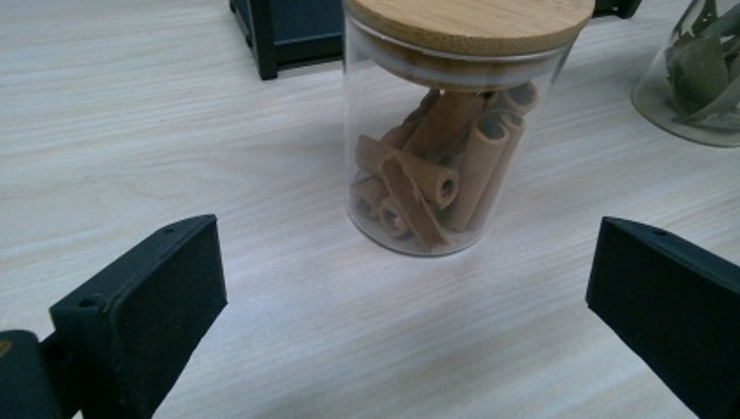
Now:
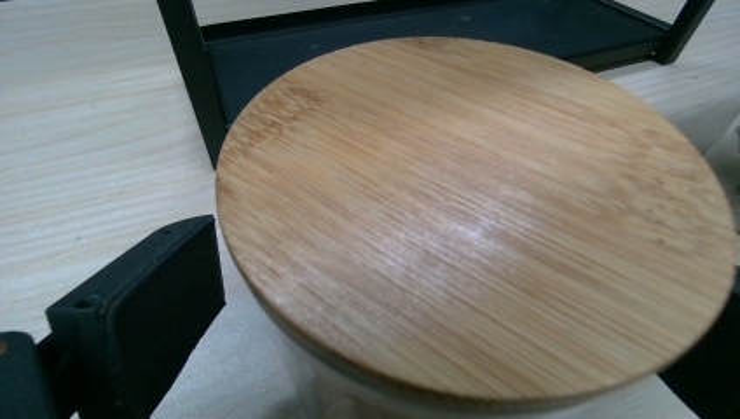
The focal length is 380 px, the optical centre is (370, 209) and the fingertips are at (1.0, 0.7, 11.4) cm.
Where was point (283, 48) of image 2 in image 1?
out of view
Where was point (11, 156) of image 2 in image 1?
[92, 67]
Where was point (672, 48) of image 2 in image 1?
[630, 4]
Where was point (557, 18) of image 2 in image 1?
out of view
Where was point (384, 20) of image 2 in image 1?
out of view
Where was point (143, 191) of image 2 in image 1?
[206, 92]
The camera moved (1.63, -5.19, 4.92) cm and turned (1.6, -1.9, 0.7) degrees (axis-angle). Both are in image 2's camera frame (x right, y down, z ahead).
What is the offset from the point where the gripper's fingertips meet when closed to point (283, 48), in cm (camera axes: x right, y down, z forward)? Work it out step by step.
In image 1: out of view, so can't triangulate
Estimated depth: about 22.7 cm
Right of the camera = (x - centre x) * depth / focal length = (283 - 370) * 22.7 / 380 = -5.2 cm
Down from the camera = (y - centre y) * depth / focal length = (48 - 209) * 22.7 / 380 = -9.6 cm
From the fingertips = (right, down, depth) - fingertips = (-5.2, -9.6, 22.7) - (1.0, 0.7, 11.4) = (-6.2, -10.3, 11.3) cm
Between the fingers? no
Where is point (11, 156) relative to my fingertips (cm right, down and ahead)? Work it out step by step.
In image 1: (92, 67)
Lens distortion: small
Corrected for the turn = (92, 67) rotated by (-1.6, 1.9, -0.7) degrees = (112, 85)
Parallax in x = 112 - 11 = 101 px
Pixels from centre = 112 - 370 = -258 px
Depth = (focal length * move right - pixels from centre * move ahead) / parallax = (380 * 1.63 - (-258) * 4.92) / 101 = (619.4 - (-1269.36)) / 101 = 1888.76 / 101 = 18.7 cm
Right of the camera: about -17.8 cm
Down from the camera: about -2.7 cm
From the fingertips = (right, down, depth) - fingertips = (-17.8, -2.7, 18.7) - (1.0, 0.7, 11.4) = (-18.8, -3.4, 7.3) cm
Between the fingers? no
